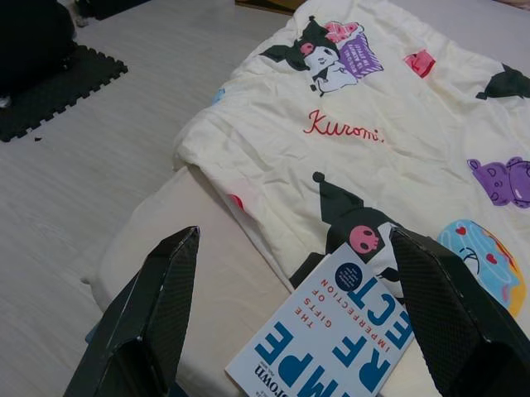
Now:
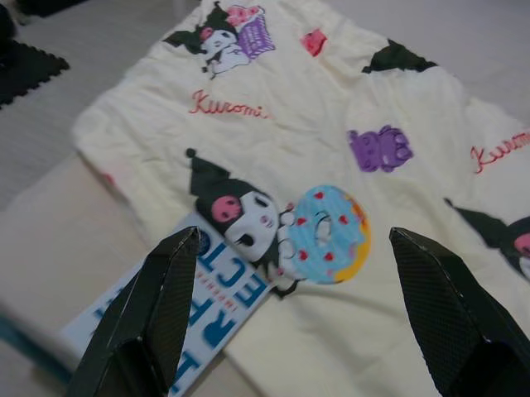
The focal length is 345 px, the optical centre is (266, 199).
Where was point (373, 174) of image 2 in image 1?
[504, 208]
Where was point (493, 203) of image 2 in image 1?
out of view
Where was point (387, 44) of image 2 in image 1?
[502, 69]
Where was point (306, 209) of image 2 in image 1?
[449, 245]
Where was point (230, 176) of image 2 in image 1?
[364, 204]
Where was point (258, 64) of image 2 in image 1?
[366, 84]
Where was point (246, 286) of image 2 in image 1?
[396, 324]
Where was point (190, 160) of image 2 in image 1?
[318, 184]
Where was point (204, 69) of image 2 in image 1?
[313, 87]
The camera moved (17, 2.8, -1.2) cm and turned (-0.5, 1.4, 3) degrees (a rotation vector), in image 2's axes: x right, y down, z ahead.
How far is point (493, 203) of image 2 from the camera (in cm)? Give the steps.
In image 1: out of view, so can't triangulate
Estimated depth: about 49.7 cm
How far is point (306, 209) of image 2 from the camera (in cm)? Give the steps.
In image 1: (449, 245)
Lens distortion: small
With the camera's turn undone = (449, 245) rotated by (0.5, -1.4, -3) degrees = (440, 232)
Shift in x = 440 - 306 = 134 px
Pixels from centre = 440 - 266 = 174 px
Depth = (focal length * move right - pixels from centre * move ahead) / shift = (345 * 17 - 174 * (-1.2)) / 134 = (5865 - (-208.8)) / 134 = 6073.8 / 134 = 45.3 cm
